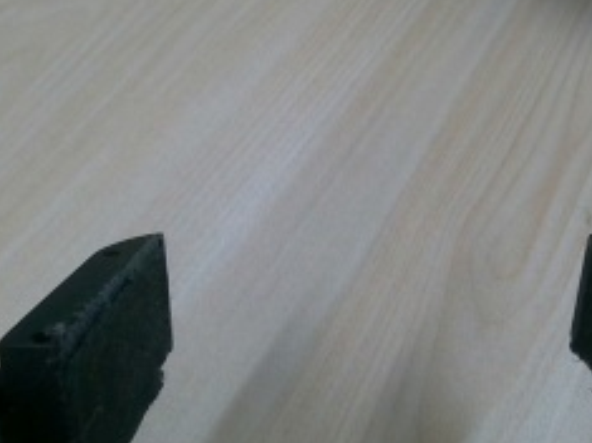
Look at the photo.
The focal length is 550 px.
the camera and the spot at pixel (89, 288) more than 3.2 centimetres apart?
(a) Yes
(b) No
a
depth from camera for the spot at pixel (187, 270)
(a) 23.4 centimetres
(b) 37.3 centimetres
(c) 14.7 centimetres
c
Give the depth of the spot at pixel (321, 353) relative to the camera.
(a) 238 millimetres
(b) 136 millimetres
b
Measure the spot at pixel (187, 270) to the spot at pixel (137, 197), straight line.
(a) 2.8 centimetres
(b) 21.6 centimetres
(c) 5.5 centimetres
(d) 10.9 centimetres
a
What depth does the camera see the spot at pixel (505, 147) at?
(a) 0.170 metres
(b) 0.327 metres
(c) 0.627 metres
a
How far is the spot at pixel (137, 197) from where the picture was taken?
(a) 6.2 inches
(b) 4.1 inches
a
